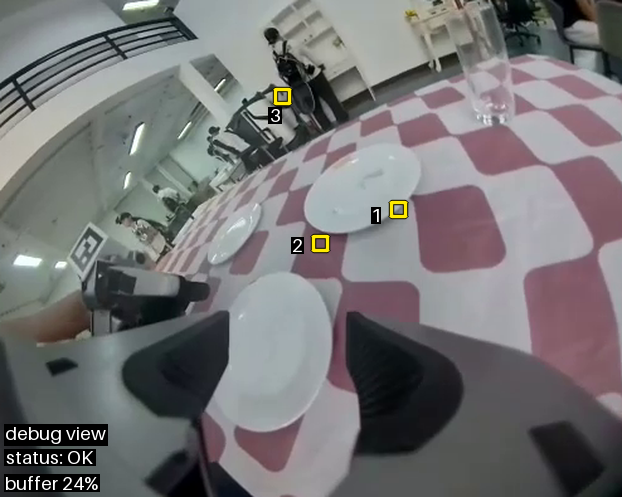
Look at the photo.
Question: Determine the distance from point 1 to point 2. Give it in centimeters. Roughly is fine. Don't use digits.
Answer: Nine centimetres.

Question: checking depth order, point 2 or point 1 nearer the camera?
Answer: Point 1.

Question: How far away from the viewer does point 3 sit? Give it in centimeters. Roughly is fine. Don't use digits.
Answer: Two hundred fifty-three centimetres.

